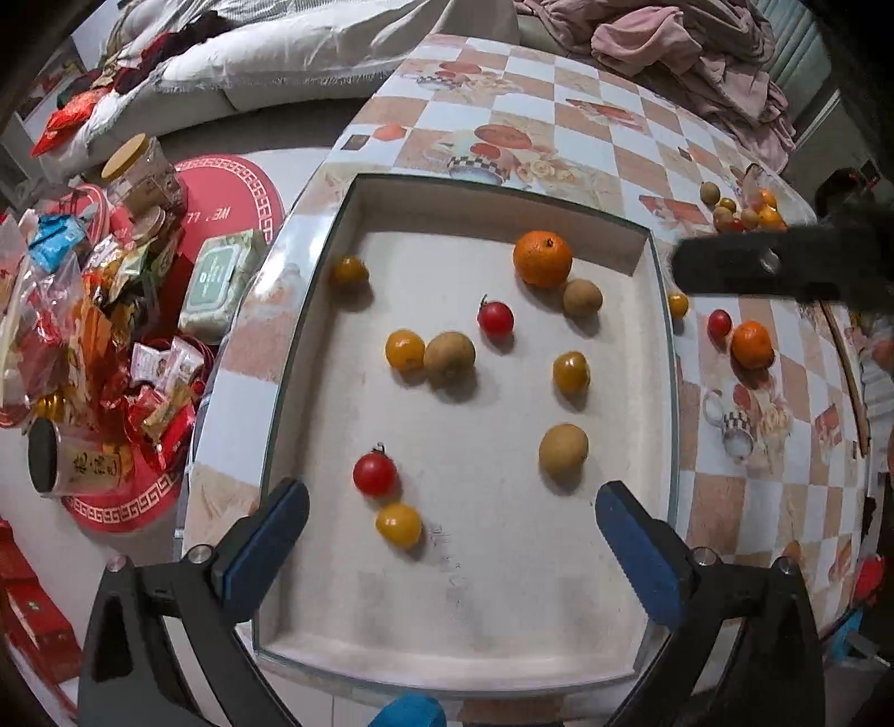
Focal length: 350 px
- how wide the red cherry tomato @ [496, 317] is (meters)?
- Approx. 0.020 m
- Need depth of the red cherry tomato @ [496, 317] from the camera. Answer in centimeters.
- Approx. 18.4 cm
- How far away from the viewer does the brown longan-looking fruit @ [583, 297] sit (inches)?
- Approx. 7.5 in
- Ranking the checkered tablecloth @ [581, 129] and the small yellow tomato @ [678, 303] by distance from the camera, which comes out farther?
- The checkered tablecloth
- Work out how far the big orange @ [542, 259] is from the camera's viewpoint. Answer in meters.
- Approx. 0.185 m
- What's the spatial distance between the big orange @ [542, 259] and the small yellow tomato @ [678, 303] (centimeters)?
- Approx. 11.0 cm
